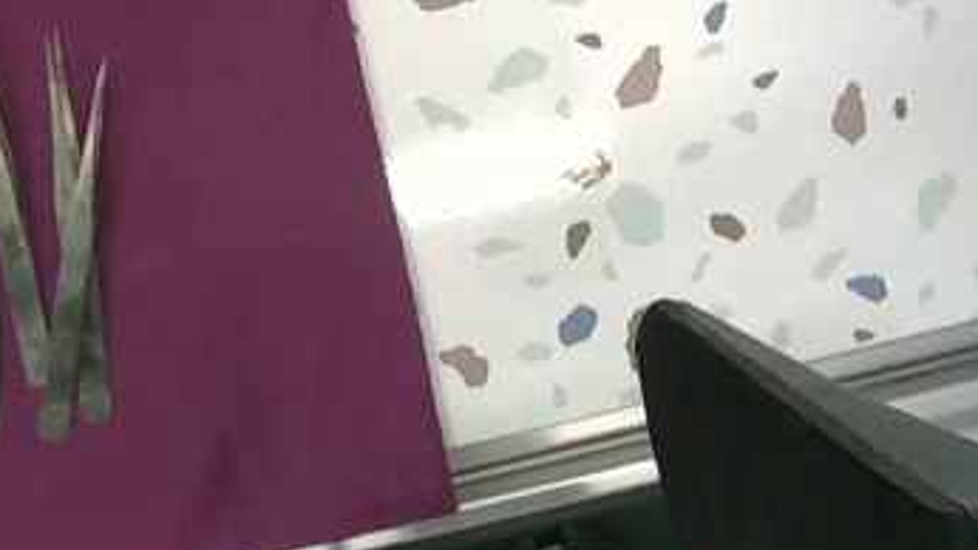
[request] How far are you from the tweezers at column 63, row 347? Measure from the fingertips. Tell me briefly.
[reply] About 9.5 in from the tweezers at column 63, row 347.
